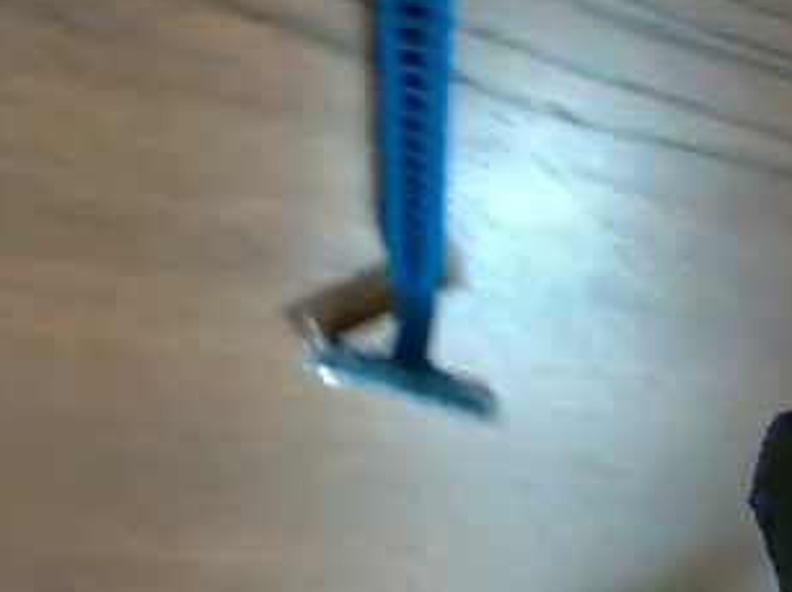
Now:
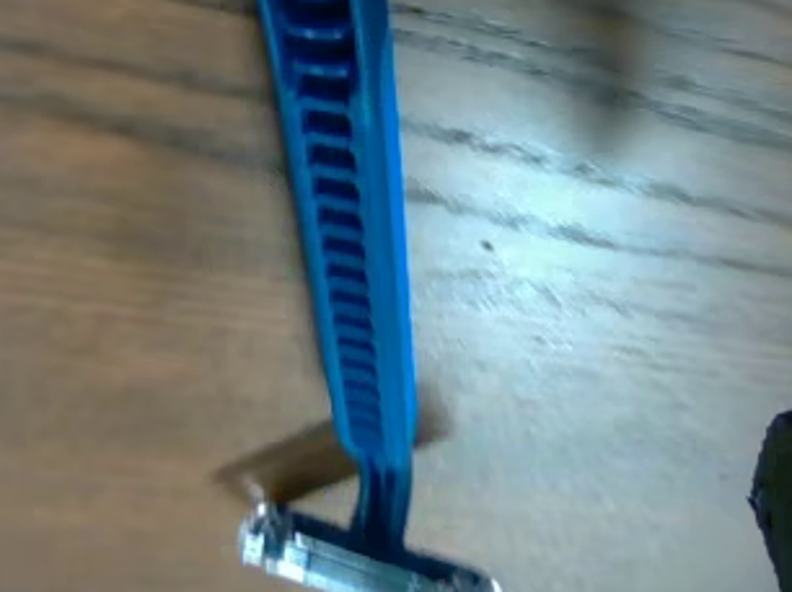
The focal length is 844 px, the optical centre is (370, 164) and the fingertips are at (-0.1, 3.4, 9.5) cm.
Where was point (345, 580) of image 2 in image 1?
[386, 383]
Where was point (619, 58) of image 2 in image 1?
out of view
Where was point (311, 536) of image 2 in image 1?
[360, 354]
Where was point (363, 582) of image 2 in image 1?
[400, 384]
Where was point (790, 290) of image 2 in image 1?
[716, 169]
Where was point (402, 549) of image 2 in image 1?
[430, 367]
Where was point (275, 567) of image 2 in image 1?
[332, 375]
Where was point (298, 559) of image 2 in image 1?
[351, 369]
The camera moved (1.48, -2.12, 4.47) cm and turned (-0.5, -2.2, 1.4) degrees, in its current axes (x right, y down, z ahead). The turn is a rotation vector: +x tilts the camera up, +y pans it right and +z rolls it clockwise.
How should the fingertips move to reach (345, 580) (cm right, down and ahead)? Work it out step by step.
Match in image 1: (386, 383)
Lens distortion: small
Without the rotation = (386, 383) rotated by (0.5, 2.2, -1.4) degrees = (424, 375)
Parallax in y = 375 - 580 = -205 px
Pixels from centre = 375 - 164 = 211 px
Depth = (focal length * move down - pixels from centre * move ahead) / parallax = (844 * (-2.12) - 211 * 4.47) / (-205) = (-1789.28 - 943.17) / (-205) = -2732.45 / (-205) = 13.3 cm
Right of the camera = (x - centre x) * depth / focal length = (345 - 370) * 13.3 / 844 = -0.4 cm
Down from the camera = (y - centre y) * depth / focal length = (580 - 164) * 13.3 / 844 = 6.6 cm
Offset = (right, down, depth) - fingertips = (-0.4, 6.6, 13.3) - (-0.1, 3.4, 9.5) = (-0.3, 3.2, 3.8) cm
If I closed now, would that point be between the fingertips? no
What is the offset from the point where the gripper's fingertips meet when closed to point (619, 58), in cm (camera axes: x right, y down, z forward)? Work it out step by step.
Match in image 1: out of view, so can't triangulate
Depth ~ 9.6 cm
Right of the camera = (x - centre x) * depth / focal length = (619 - 370) * 9.6 / 844 = 2.8 cm
Down from the camera = (y - centre y) * depth / focal length = (58 - 164) * 9.6 / 844 = -1.2 cm
Offset = (right, down, depth) - fingertips = (2.8, -1.2, 9.6) - (-0.1, 3.4, 9.5) = (2.9, -4.6, 0.1) cm
If I closed now, would that point be between the fingertips? no
